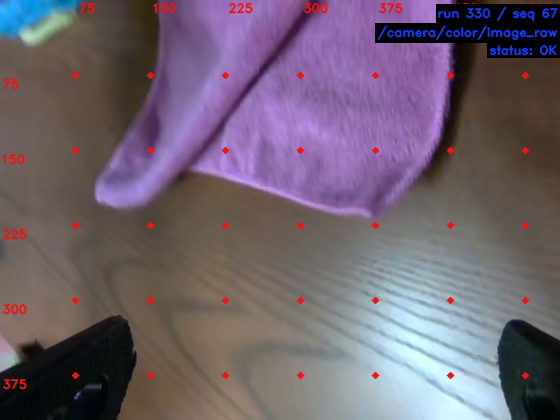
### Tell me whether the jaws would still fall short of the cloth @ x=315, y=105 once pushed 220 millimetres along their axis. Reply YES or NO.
NO

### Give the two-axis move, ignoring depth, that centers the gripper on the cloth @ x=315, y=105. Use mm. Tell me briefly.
Shift 1 millimetre right and 37 millimetres up.

